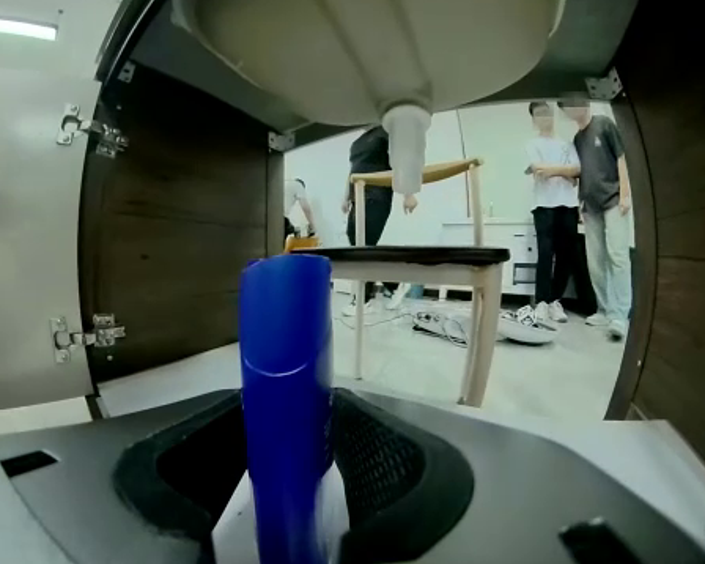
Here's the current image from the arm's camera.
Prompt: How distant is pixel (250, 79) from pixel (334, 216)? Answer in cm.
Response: roughly 310.0 cm

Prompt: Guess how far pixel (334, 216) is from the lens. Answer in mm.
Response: 3267 mm from the camera.

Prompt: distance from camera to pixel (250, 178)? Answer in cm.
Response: 45.1 cm.

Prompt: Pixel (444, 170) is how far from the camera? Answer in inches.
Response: Looks like 24.8 in.

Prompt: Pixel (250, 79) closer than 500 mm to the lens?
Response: yes

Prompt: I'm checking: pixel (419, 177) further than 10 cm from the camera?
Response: yes

